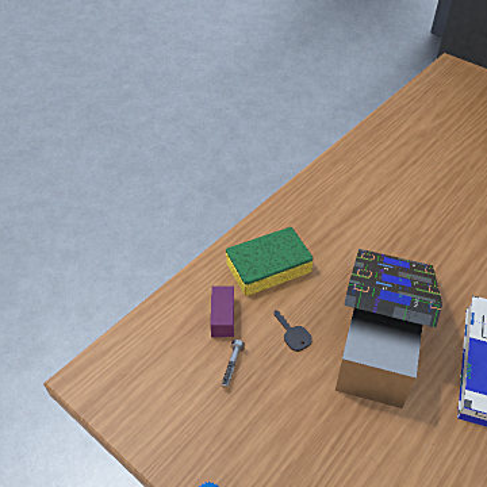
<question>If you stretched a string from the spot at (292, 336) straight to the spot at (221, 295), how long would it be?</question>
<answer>9.0 cm</answer>
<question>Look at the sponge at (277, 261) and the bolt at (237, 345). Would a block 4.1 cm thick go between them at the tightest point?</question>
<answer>yes</answer>
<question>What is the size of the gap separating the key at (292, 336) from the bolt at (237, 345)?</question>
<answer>4.3 cm</answer>
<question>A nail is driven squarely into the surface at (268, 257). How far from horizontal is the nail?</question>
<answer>90°</answer>
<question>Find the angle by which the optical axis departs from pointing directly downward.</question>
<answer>42°</answer>
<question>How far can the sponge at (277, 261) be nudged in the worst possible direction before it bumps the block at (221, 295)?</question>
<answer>1.2 cm</answer>
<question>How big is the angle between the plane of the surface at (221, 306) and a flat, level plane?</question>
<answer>0°</answer>
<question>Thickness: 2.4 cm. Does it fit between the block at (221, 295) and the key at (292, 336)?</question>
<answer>yes</answer>
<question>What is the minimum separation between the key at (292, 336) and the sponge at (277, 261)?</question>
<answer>3.2 cm</answer>
